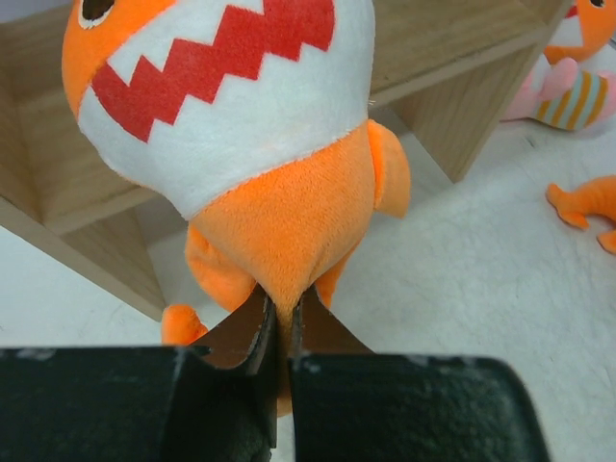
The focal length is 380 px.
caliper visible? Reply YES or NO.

NO

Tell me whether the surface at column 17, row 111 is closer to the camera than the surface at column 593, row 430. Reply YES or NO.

YES

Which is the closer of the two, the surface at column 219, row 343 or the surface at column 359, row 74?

The surface at column 219, row 343

